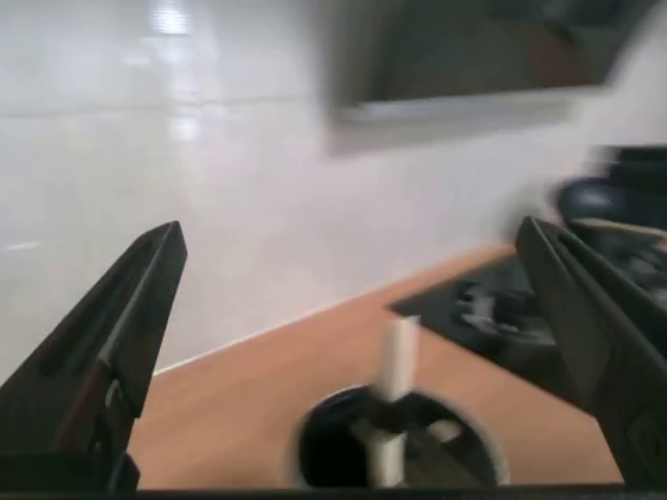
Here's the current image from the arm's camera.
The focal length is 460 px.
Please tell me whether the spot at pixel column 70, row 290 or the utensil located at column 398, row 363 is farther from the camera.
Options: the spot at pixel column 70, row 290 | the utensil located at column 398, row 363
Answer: the spot at pixel column 70, row 290
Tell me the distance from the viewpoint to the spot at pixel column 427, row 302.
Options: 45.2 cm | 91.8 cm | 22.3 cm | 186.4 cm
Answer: 91.8 cm
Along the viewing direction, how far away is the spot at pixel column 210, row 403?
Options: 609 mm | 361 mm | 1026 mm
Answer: 609 mm
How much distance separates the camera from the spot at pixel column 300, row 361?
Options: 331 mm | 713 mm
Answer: 713 mm
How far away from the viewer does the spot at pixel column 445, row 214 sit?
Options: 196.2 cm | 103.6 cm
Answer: 103.6 cm
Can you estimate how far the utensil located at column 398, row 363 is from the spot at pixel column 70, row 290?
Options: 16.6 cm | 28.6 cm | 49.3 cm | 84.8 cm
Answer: 49.3 cm
